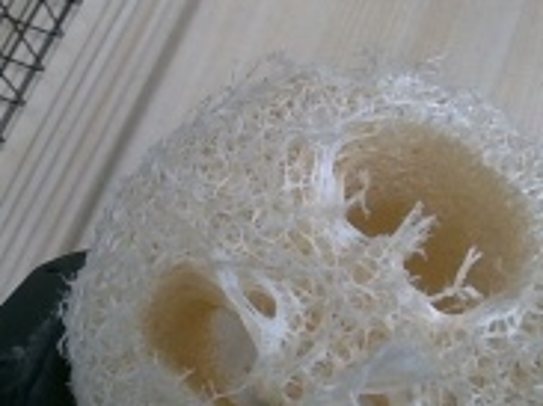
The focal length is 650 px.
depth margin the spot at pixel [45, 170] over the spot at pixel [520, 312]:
14 centimetres
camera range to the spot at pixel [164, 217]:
7 centimetres
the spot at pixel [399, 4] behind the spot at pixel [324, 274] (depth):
16 centimetres
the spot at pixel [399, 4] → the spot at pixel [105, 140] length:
11 centimetres
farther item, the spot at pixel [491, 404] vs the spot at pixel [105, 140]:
The spot at pixel [105, 140]
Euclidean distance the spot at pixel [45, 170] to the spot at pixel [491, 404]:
17 centimetres
